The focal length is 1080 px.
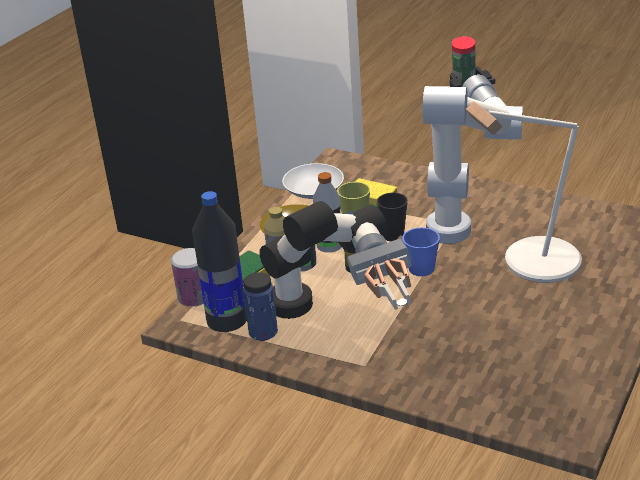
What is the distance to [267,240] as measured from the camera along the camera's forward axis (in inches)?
96.36

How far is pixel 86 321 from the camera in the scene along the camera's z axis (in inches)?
141.41

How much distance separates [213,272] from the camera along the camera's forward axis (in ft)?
7.18

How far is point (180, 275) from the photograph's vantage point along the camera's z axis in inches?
90.84

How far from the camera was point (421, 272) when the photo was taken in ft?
7.82

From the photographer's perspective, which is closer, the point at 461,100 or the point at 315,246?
the point at 461,100

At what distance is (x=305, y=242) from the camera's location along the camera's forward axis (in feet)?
6.83

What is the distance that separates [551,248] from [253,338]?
2.315 feet

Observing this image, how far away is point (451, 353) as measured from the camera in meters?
2.17

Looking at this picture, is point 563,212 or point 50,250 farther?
point 50,250

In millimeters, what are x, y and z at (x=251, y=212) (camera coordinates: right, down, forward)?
(-260, -104, 4092)

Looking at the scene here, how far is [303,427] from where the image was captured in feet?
10.18

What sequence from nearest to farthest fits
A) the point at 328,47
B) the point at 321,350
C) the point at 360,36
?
the point at 321,350 < the point at 328,47 < the point at 360,36

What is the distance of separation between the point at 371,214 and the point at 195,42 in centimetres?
142.1

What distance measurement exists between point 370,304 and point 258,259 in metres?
0.28

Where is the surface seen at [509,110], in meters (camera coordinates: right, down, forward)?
(0.449, -0.307, 2.555)

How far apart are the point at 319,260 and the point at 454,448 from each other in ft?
2.74
